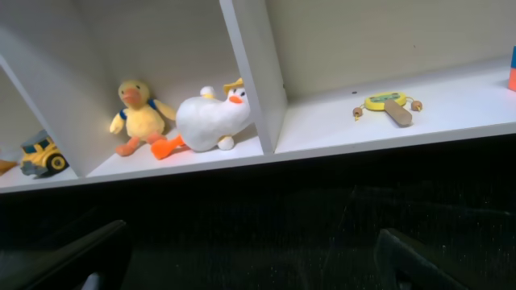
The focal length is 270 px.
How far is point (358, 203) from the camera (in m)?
0.332
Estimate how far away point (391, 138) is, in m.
0.284
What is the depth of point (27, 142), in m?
0.450
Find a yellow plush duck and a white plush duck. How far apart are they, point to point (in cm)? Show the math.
Yellow plush duck: pixel (146, 123), depth: about 45.7 cm
White plush duck: pixel (212, 119), depth: about 34.7 cm
Offset across the image: about 13.3 cm
Depth offset = 45.7 - 34.7 = 11.0 cm
Distance = sqrt(offset across the image^2 + depth offset^2) = sqrt(13.3^2 + 11.0^2) = 17.3 cm
